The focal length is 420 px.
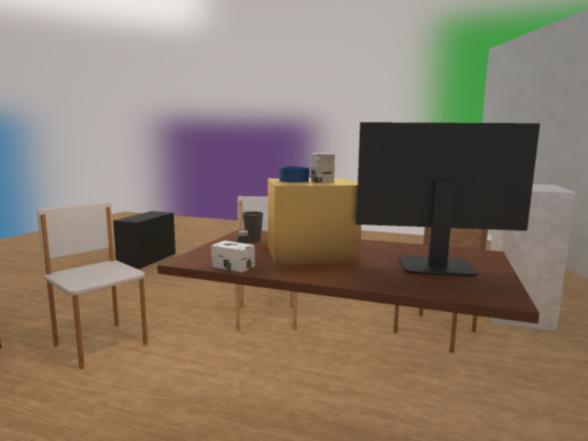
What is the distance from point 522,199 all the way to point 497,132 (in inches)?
8.60

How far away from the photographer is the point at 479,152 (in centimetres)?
126.5

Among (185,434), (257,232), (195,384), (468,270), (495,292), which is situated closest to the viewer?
(495,292)

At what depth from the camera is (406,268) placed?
4.263 feet

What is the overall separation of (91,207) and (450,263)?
218.7cm

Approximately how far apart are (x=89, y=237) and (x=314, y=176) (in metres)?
1.835

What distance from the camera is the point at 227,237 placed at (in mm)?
1731

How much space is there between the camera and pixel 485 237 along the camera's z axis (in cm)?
269.7

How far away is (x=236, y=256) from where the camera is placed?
1275mm

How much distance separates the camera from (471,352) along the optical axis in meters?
2.549

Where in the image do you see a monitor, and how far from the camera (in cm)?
[445, 182], 126.9 cm

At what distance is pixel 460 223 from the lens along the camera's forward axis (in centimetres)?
131.1

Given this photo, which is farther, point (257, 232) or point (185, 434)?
point (185, 434)

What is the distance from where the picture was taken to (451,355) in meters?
2.512

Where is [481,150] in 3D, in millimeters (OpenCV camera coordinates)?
(566, -212, 1263)

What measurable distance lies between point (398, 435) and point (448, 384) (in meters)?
0.537

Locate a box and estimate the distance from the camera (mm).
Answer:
(323,167), 1402 mm

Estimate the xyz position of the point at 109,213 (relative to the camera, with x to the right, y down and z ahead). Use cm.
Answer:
(-118.6, -4.5, 269.8)

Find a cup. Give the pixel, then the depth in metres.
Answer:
(253,224), 1.629 metres

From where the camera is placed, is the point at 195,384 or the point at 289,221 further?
the point at 195,384
